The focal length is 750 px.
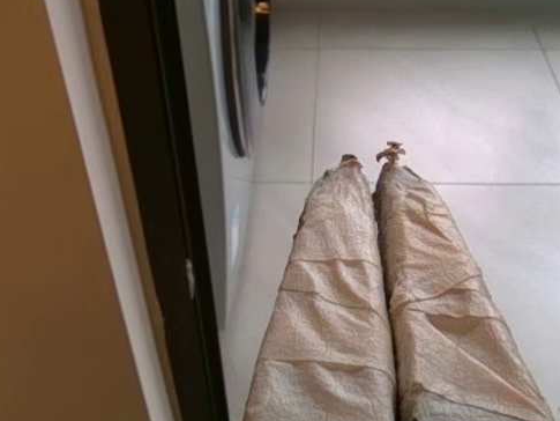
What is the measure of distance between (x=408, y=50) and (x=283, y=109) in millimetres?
361

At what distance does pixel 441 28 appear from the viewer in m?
1.834

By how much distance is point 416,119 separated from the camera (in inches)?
62.38

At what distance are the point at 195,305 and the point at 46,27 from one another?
329 mm

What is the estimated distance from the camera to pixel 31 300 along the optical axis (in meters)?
0.551

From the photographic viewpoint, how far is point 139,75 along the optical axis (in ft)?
1.737

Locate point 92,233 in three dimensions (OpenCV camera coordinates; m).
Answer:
(-0.126, 0.017, 0.514)

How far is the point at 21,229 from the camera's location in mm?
511

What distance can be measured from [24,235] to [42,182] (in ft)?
0.160

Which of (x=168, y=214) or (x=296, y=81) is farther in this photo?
(x=296, y=81)

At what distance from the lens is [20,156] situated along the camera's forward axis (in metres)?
0.474

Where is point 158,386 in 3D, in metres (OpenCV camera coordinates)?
(-0.111, 0.166, 0.697)

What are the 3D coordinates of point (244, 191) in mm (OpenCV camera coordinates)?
(-55, -28, 1224)

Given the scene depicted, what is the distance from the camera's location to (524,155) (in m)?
1.493

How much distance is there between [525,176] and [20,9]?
1207 millimetres

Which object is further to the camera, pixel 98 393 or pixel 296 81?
pixel 296 81

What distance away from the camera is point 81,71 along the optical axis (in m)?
0.481

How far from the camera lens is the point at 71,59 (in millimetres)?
458

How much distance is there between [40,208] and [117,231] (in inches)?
2.85

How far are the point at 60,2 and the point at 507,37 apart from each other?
1537mm
